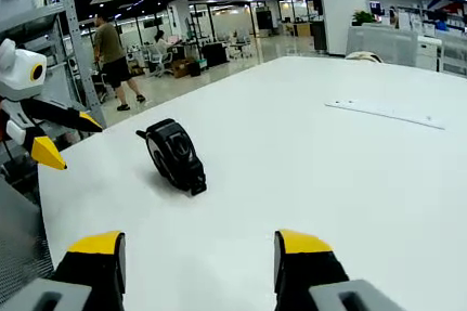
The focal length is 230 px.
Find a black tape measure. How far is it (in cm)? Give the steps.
Pixel: (169, 144)
Endpoints: (156, 123), (196, 193)
Span in the image = √((196 − 156)² + (193 − 123)²) = 81 px
Real span ≈ 10.7 cm
Depth = focal length × real span ÷ span in the image = 230 × 10.7 ÷ 81 = 30.4 cm
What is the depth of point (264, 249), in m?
0.194
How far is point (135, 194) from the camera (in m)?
0.316
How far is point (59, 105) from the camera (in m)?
0.318
